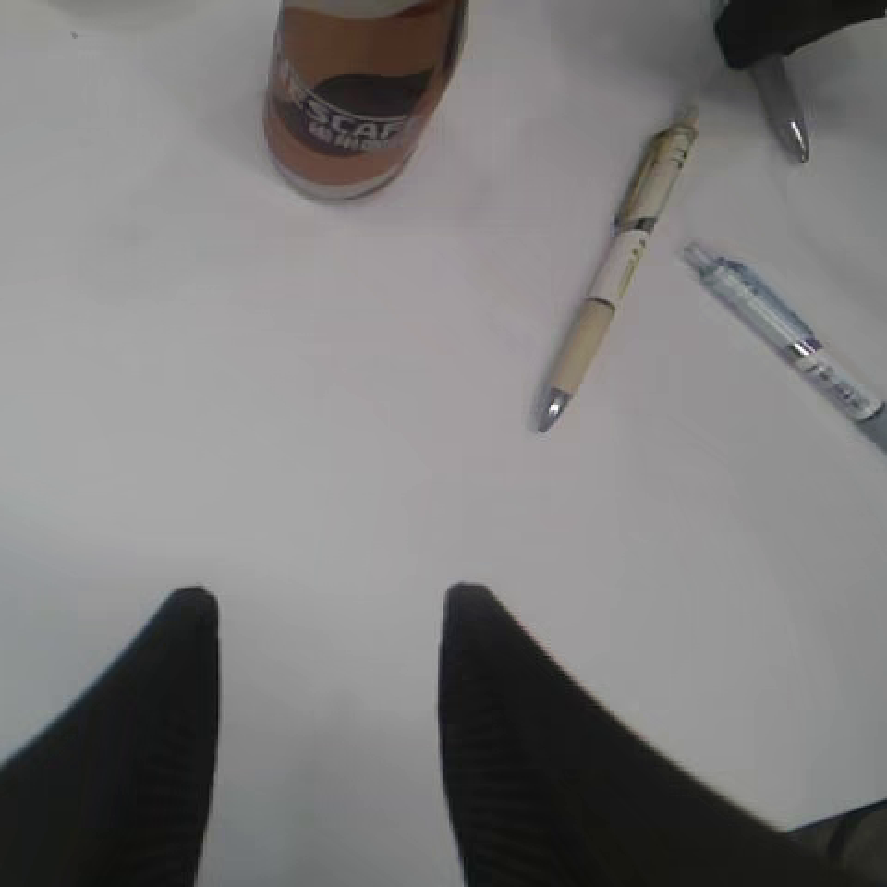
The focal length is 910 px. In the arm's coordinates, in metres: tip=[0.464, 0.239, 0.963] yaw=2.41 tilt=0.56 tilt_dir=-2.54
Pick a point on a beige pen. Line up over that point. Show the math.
Beige pen: pixel (669, 148)
Where the gripper would land: (238, 600)
Offset right in the image ≈ 0.164 m
Offset up in the image ≈ 0.175 m
Image right, in the arm's axes = (cos(yaw), sin(yaw)) = (cos(2.41), sin(2.41)) = (-0.744, 0.668)
Image up, in the arm's axes = (-sin(yaw), cos(yaw)) = (-0.668, -0.744)
Move = offset right · image right + offset up · image up = 0.164 · (-0.744, 0.668) + 0.175 · (-0.668, -0.744) = (-0.239, -0.021) m
Target = tip + move = (0.464, 0.239) + (-0.239, -0.021) = (0.225, 0.218) m
Length of the move = √((-0.239)² + (-0.021)²) = 0.240 m
Lined up before the move (within 0.02 m)? 0.240 ≥ 0.02, so no
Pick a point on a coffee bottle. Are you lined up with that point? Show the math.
Coffee bottle: pixel (361, 72)
Where the gripper would land: (238, 600)
Offset right in the image ≈ 0.026 m
Offset up in the image ≈ 0.151 m
Image right, in the arm's axes = (cos(yaw), sin(yaw)) = (cos(2.41), sin(2.41)) = (-0.744, 0.668)
Image up, in the arm's axes = (-sin(yaw), cos(yaw)) = (-0.668, -0.744)
Move = offset right · image right + offset up · image up = 0.026 · (-0.744, 0.668) + 0.151 · (-0.668, -0.744) = (-0.120, -0.095) m
Target = tip + move = (0.464, 0.239) + (-0.120, -0.095) = (0.344, 0.144) m
Length of the move = √((-0.120)² + (-0.095)²) = 0.153 m
Lined up (within 0.02 m)? 0.153 ≥ 0.02, so no
